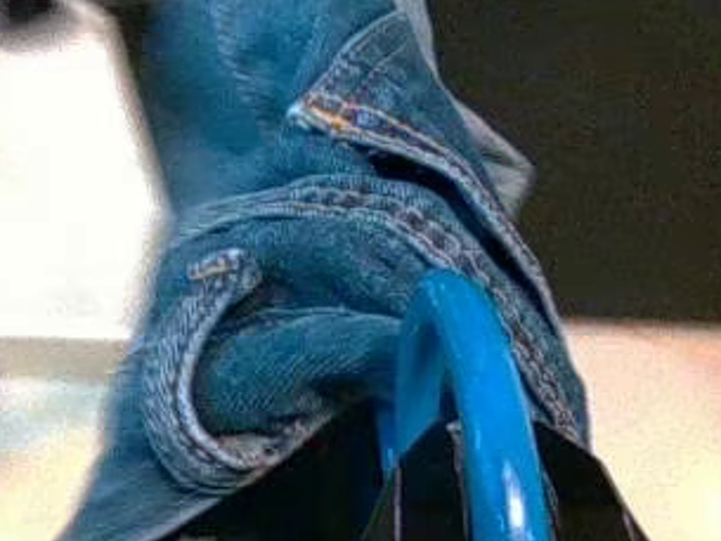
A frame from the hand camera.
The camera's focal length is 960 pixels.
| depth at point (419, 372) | 10.6 centimetres |
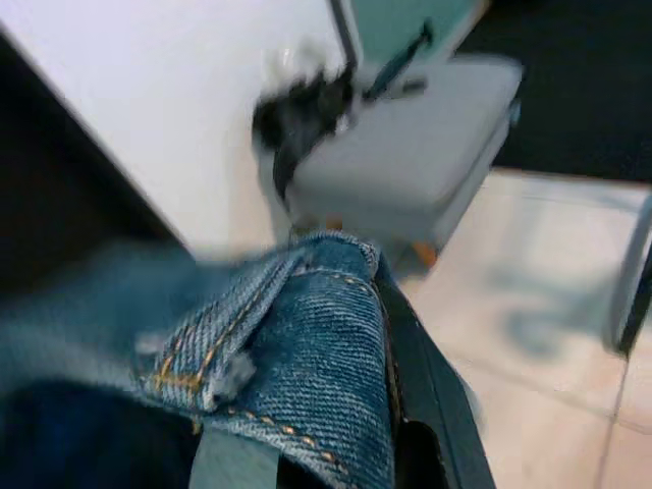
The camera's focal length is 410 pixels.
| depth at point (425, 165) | 87.2 centimetres |
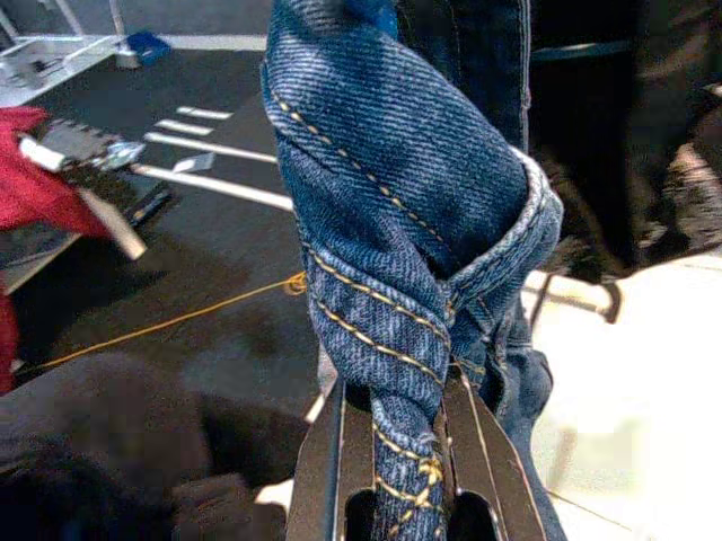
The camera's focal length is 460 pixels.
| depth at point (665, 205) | 41.0 centimetres |
